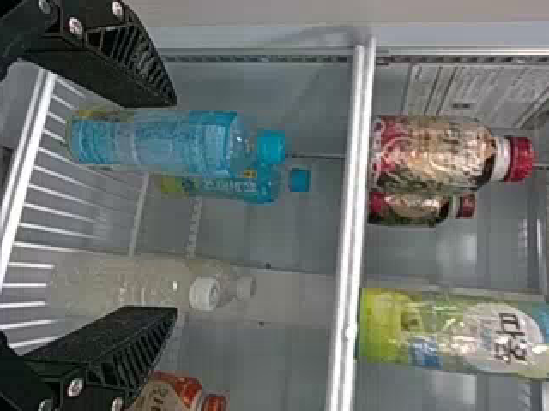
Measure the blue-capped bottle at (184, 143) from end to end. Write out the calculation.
Real span ≈ 20.2 cm
Edges: (69, 143), (283, 143)
Apparent span = 283 - 69 = 214 px
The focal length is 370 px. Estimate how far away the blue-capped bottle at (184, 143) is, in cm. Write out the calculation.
Depth = focal length · real span / apparent span = 370 · 20.2 / 214 = 34.9 cm
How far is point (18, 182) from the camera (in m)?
0.300
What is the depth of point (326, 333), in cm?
57.5
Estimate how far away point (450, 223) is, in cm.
59.1
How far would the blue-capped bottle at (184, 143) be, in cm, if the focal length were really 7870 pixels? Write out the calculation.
Depth = focal length · real span / apparent span = 7870 · 20.2 / 214 = 742.9 cm
